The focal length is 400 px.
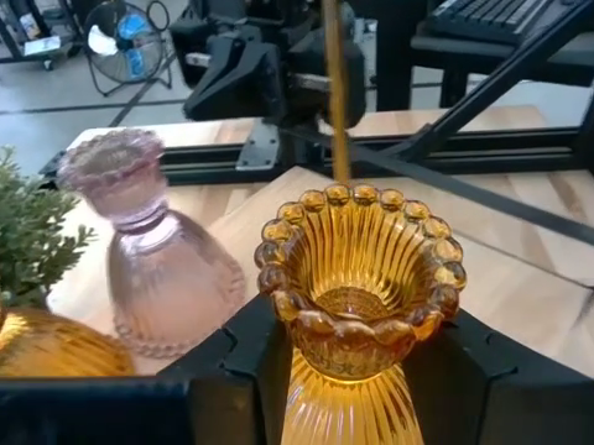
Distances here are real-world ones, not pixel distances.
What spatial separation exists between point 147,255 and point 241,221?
85mm

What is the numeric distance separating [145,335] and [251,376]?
14.6 cm

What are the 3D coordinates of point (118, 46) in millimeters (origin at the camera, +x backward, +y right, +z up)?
(-2865, -1266, 1249)

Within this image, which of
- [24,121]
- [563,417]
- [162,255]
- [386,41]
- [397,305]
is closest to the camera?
[563,417]

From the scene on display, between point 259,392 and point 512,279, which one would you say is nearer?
point 259,392

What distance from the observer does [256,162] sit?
21.09 inches

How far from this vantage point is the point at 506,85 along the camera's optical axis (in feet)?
1.393

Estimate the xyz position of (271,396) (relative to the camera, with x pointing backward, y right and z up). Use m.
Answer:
(-0.072, -0.005, -0.031)

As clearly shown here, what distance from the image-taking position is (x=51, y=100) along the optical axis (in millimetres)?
3018

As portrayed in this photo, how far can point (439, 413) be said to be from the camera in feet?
0.245

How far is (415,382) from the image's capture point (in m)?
0.087

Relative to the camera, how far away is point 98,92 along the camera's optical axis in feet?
9.971

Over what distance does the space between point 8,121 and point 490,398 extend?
11.565 feet

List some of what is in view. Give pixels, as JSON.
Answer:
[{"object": "amber glass candle stick holder", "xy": [361, 291]}]

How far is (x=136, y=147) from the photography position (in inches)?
6.22

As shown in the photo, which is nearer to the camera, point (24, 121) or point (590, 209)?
point (590, 209)

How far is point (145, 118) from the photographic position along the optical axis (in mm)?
2646

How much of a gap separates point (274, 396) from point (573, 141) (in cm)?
55.7
